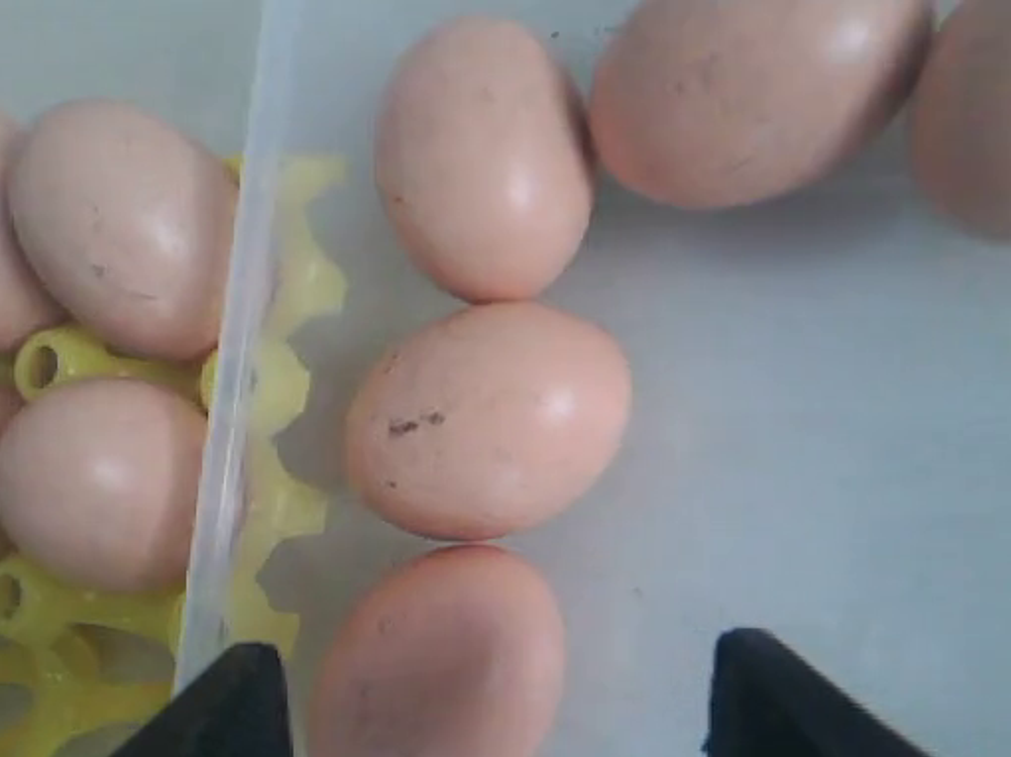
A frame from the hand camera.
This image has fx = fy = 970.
Q1. How far into the scene is the brown egg @ (123, 207), counting from the camera (centimeters)? Round it.
A1. 18

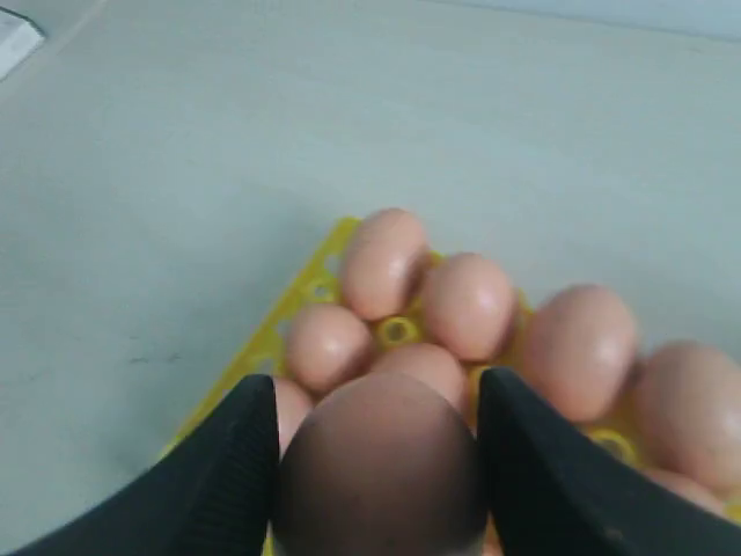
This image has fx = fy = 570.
Q2. How far into the scene is the yellow tray @ (315, 284), counting from the camera (centimeters)? Round it.
A2. 29

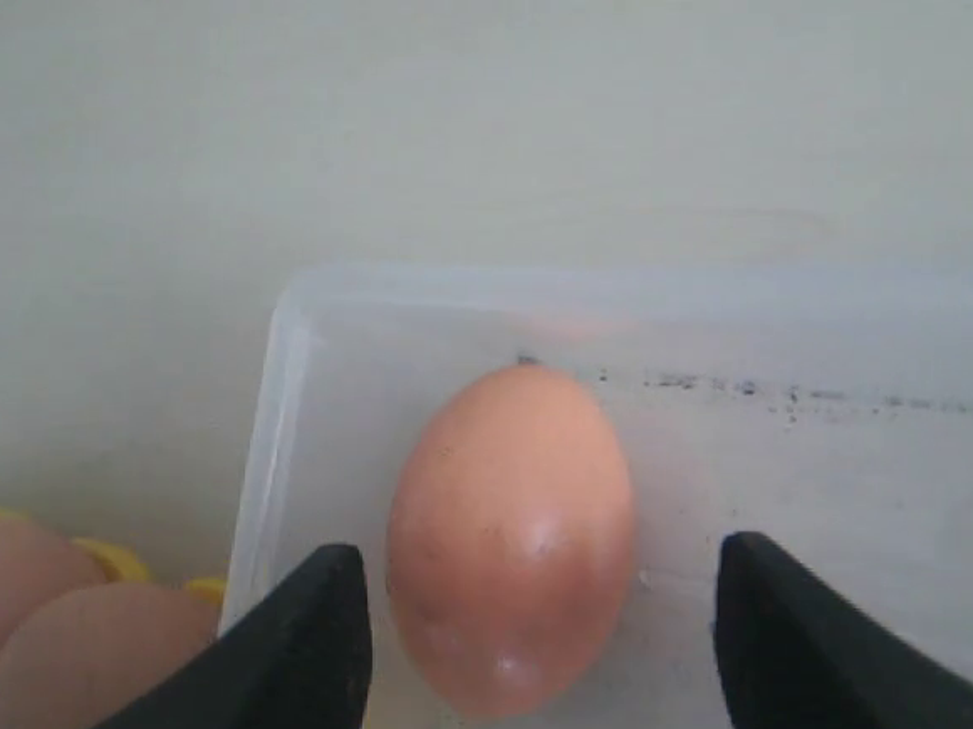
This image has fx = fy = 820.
Q3. How far into the scene is the brown egg @ (510, 560), counting from the camera (centimeters)? Round it.
A3. 13

